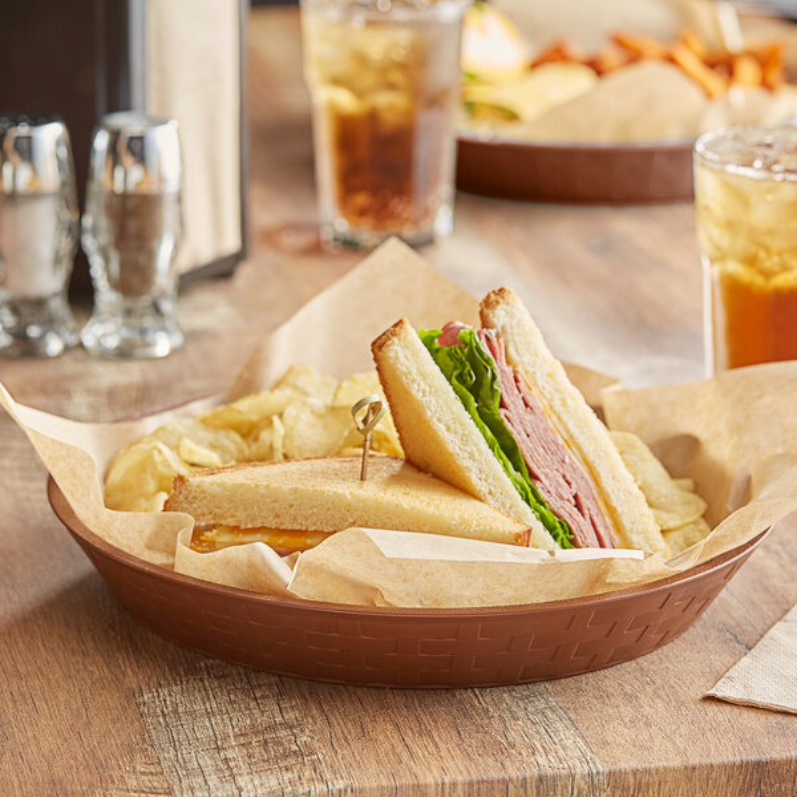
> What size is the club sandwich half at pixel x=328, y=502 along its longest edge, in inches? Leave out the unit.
5.7
